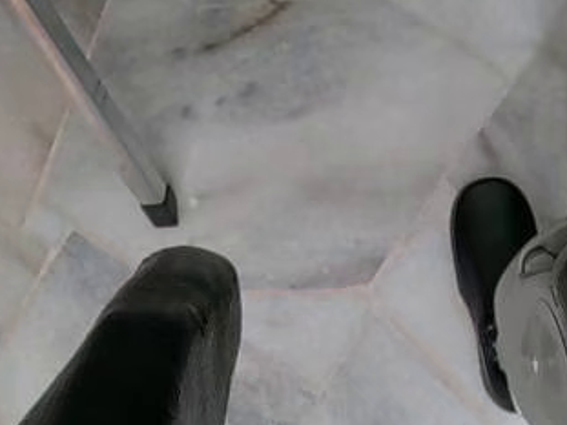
- i need the depth for the spot at column 203, row 150
- ~65.7 centimetres
- distance from camera to the spot at column 130, row 196?
- ~67.1 centimetres
- What is the distance between the spot at column 288, row 82 and the spot at column 203, row 150, measured point to point?
- ~9.5 centimetres
- What's the distance from my viewpoint to the spot at column 13, row 90?
- ~68.5 centimetres
